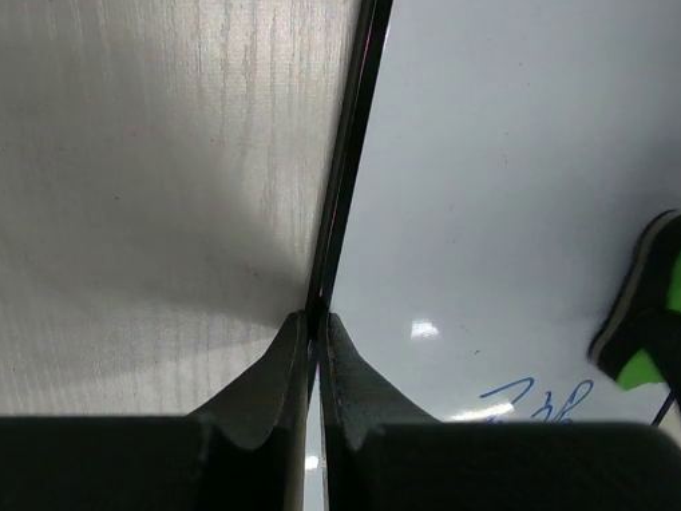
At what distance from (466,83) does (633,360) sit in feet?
0.44

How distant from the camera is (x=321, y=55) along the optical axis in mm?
119

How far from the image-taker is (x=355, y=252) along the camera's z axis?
14.4 cm

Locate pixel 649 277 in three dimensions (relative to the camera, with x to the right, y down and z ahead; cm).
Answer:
(11.0, 0.8, 19.1)

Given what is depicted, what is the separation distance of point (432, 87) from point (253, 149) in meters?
0.05

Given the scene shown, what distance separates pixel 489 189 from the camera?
0.491 feet

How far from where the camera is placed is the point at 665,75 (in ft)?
0.51

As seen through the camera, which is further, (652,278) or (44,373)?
(652,278)

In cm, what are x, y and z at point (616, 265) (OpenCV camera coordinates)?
(9.8, 0.4, 19.1)

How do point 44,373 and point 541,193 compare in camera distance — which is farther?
point 541,193

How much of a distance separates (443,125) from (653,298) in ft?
0.38

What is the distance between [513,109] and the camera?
0.14 m

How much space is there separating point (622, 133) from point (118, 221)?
0.14 metres

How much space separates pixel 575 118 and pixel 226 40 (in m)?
0.10

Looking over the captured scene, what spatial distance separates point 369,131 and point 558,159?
2.44 inches

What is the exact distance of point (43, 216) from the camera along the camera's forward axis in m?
0.11

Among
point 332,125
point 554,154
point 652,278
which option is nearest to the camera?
point 332,125

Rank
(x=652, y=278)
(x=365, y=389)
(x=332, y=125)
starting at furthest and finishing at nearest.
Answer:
1. (x=652, y=278)
2. (x=332, y=125)
3. (x=365, y=389)

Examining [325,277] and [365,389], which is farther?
[325,277]

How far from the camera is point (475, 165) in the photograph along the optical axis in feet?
0.47

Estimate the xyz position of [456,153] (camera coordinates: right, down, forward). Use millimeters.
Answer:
(30, -27, 140)

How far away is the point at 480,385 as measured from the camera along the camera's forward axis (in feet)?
0.65

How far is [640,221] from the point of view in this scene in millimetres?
184
